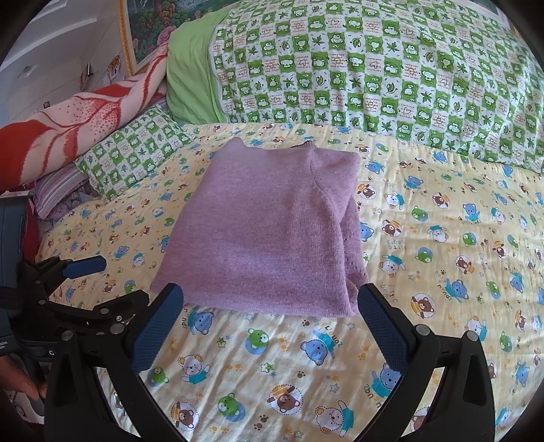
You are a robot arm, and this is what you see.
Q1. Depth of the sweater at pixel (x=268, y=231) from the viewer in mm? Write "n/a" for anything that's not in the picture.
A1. about 188 millimetres

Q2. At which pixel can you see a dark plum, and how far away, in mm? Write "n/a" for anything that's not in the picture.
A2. n/a

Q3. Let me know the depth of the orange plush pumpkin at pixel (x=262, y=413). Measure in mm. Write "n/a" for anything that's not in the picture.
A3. n/a

